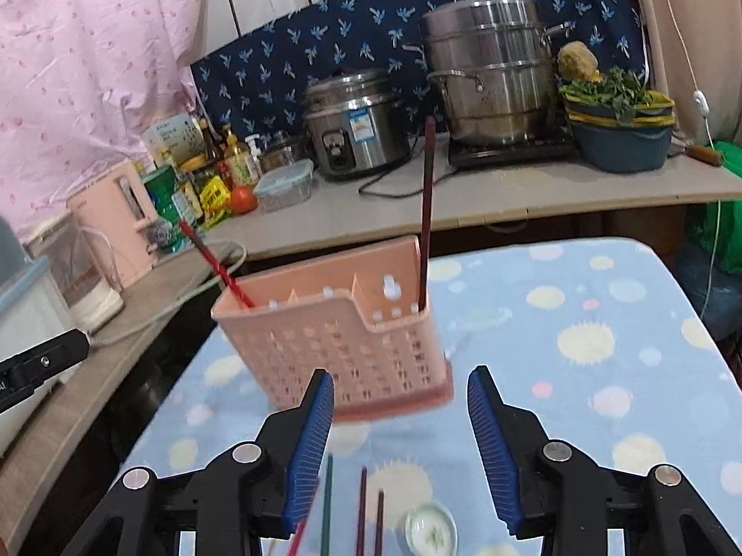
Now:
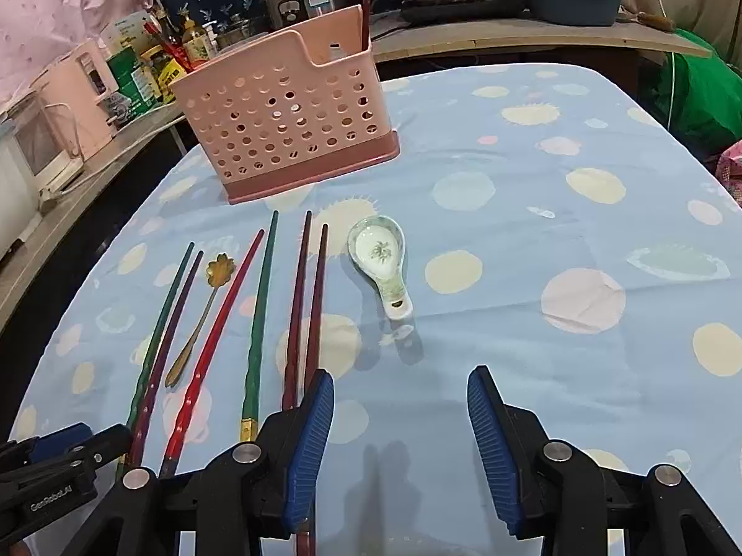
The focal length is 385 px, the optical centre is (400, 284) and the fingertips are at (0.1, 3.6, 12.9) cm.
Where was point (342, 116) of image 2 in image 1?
[397, 370]
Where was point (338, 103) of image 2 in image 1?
[393, 360]
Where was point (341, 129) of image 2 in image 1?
[395, 381]
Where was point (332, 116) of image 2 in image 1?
[386, 370]
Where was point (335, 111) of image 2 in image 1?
[390, 366]
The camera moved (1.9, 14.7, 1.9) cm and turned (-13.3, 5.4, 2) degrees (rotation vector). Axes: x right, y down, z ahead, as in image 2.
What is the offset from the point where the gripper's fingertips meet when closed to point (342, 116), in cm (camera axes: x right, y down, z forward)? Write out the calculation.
Match in image 1: (397, 370)
Lens distortion: too large to triangulate
Depth by eye ≈ 31.6 cm
Right of the camera ≈ -5.1 cm
Down from the camera ≈ -15.0 cm
Offset = (right, down, depth) − fingertips = (-5.1, -15.0, 31.6) − (0.1, 3.6, 12.9) = (-5.2, -18.6, 18.7) cm
Between the fingers? no
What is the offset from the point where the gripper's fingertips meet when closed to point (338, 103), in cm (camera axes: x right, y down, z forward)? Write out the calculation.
Match in image 1: (393, 360)
Lens distortion: too large to triangulate
Depth by eye ≈ 30.7 cm
Right of the camera ≈ -5.4 cm
Down from the camera ≈ -15.8 cm
Offset = (right, down, depth) − fingertips = (-5.4, -15.8, 30.7) − (0.1, 3.6, 12.9) = (-5.5, -19.4, 17.8) cm
Between the fingers? no
